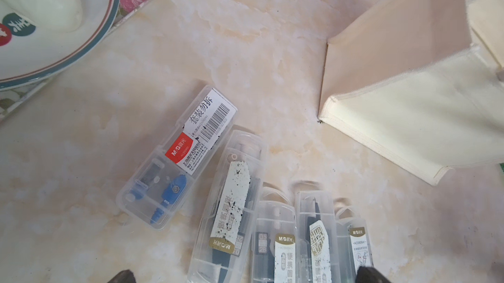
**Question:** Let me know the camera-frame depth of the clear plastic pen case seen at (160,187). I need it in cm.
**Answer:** 17.8

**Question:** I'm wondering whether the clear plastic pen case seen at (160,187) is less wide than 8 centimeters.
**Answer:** yes

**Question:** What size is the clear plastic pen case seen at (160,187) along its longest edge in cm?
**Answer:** 12.1

